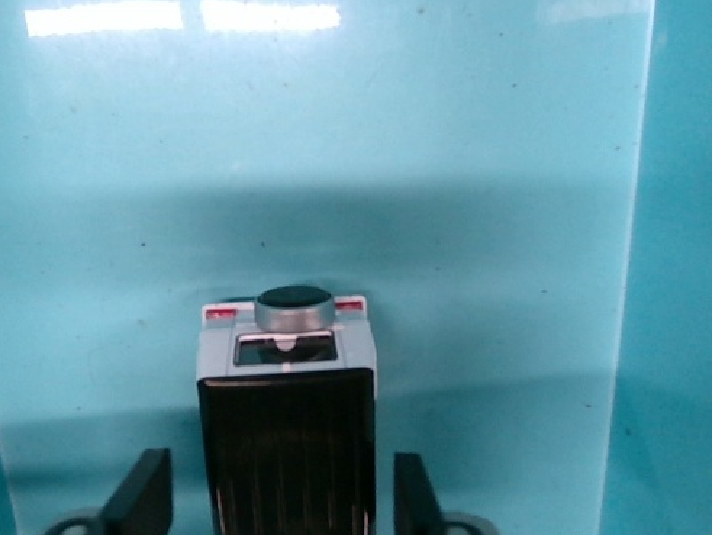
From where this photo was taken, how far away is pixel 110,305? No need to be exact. 0.18 m
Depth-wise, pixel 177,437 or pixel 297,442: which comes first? pixel 297,442
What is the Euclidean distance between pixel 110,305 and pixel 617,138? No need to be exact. 0.18 m
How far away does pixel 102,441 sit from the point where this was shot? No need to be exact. 0.19 m
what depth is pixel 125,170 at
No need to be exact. 0.17 m
